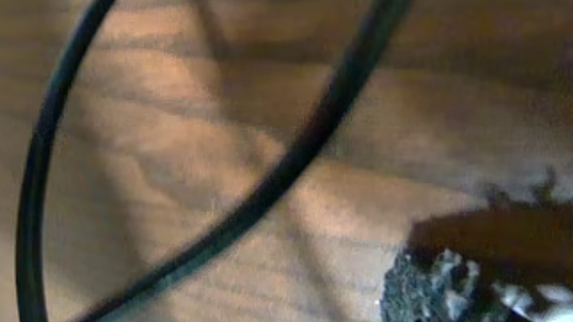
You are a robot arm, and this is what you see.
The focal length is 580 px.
Query: Tell me by how much the point at x=89, y=221 is farther from the camera than the point at x=429, y=144. Reply in plain English.
Result: Just about 0.069 m.
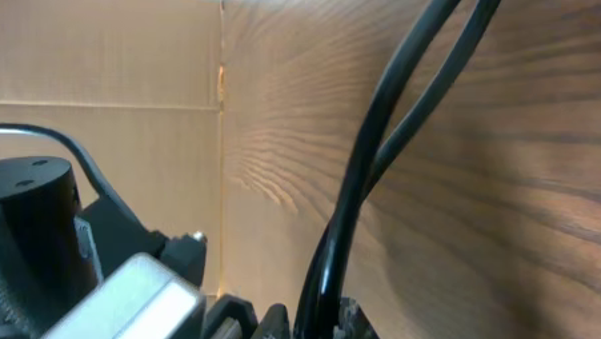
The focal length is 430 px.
Query: Tell me by how much the point at x=117, y=35 is farther from the camera than the point at x=491, y=147. Reply in plain English.
Result: Just about 0.611 m.
